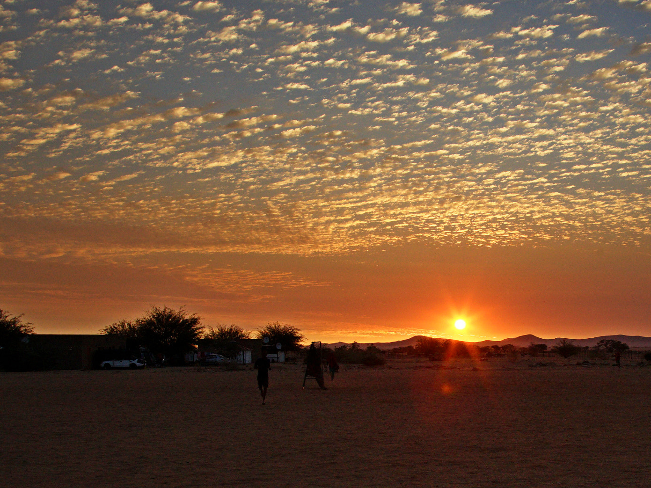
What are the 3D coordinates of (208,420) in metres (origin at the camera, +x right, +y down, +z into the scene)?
(-2.89, 4.38, 19.81)

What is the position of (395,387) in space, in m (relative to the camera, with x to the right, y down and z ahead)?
(3.18, 6.55, 36.67)

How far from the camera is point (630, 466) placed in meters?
12.0

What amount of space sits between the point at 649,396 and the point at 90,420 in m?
18.8

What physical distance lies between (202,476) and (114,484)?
4.22 feet

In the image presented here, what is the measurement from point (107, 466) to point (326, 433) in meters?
5.49

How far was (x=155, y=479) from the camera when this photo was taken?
1116cm

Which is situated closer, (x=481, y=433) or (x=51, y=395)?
(x=481, y=433)

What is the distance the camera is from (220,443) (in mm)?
15106

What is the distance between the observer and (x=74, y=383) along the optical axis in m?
40.9

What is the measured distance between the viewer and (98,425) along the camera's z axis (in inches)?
740

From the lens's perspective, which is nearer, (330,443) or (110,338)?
(330,443)

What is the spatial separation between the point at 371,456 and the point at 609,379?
3381 cm

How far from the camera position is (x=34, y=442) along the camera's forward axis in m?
15.3

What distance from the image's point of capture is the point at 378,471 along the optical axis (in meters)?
11.7

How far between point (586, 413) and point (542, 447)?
7.73 meters

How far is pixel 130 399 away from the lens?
92.7ft

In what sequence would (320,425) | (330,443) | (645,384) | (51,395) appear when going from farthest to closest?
(645,384), (51,395), (320,425), (330,443)

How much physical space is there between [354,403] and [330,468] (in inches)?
543

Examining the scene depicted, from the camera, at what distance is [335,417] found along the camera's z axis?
808 inches

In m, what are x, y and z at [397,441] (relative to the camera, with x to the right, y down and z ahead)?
(1.38, 3.78, 15.33)

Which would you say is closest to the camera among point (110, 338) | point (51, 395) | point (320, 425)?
point (320, 425)

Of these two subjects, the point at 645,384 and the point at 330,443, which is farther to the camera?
the point at 645,384
